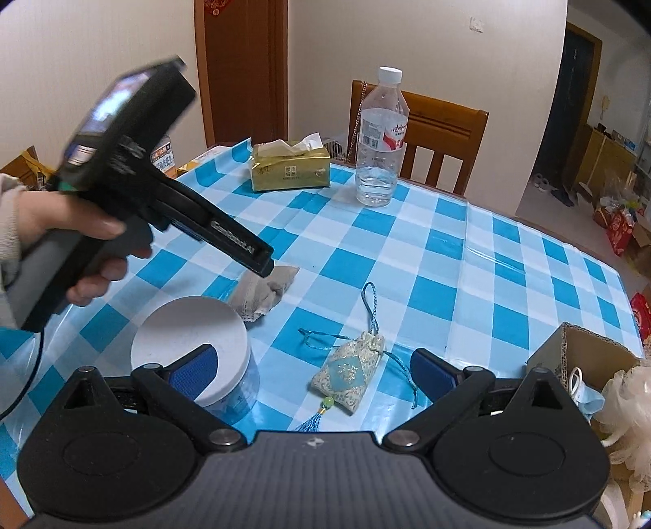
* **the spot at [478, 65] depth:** 1245 millimeters.
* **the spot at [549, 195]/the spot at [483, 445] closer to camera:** The spot at [483, 445].
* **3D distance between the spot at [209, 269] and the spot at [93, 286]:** 204 millimeters.
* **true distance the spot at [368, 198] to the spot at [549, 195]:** 2908 millimeters.
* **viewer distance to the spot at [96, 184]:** 137 millimeters.
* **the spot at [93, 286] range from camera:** 160 millimeters.
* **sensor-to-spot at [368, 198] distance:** 461 millimeters.
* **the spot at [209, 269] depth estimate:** 363 millimeters.
